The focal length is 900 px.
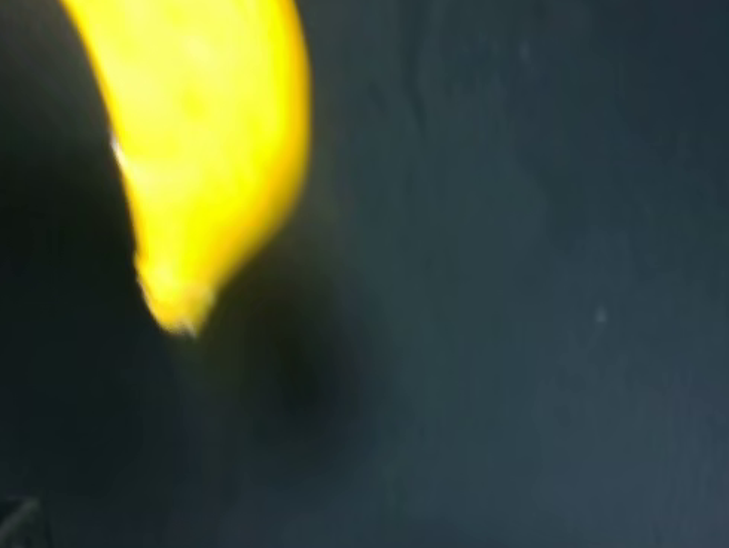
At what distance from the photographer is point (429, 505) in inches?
14.40

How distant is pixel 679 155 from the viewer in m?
0.363

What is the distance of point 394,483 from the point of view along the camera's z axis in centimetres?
36.1

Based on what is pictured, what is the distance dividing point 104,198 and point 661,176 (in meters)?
0.213

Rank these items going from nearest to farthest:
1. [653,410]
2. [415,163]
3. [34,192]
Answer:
[34,192]
[415,163]
[653,410]

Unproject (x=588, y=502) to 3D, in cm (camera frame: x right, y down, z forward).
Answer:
(9.4, 9.6, 37.9)

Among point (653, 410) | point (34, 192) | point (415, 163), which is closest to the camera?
point (34, 192)

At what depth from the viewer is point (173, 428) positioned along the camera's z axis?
13.38 inches

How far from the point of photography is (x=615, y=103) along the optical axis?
1.162 ft

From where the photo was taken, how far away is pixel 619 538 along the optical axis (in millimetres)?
385

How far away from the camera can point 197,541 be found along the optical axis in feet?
1.146

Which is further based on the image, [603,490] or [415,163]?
[603,490]

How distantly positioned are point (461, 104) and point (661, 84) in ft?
0.265

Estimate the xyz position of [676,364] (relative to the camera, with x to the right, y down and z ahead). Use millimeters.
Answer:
(129, 37, 377)

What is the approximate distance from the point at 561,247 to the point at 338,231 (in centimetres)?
9.0

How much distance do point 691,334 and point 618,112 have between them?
0.319 ft

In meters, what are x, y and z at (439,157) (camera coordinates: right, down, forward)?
(0.028, -0.044, 0.344)

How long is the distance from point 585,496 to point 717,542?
0.067 m

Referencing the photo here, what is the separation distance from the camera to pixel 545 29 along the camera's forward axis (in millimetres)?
344

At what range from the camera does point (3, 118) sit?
0.311 meters

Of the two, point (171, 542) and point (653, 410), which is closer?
point (171, 542)

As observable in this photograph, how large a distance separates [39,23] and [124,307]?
0.100 m

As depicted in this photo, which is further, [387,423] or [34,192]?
[387,423]
